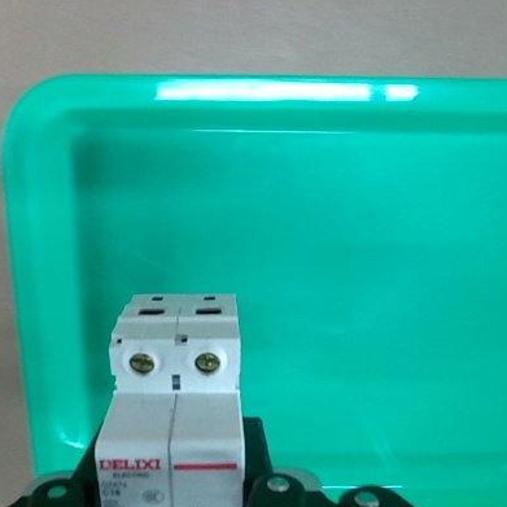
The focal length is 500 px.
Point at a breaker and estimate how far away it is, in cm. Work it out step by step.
Position in the image: (171, 438)
Opposite edges: (100, 433), (243, 433)
Size in the image = 243 - 100 = 143 px
True size ~ 3.6 cm
Distance = focal length * true size / size in the image = 500 * 3.6 / 143 = 12.6 cm
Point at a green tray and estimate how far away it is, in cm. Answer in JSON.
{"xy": [412, 235], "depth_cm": 26.8}
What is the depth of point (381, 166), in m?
0.258
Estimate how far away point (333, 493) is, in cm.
30.6
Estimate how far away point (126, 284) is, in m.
0.273
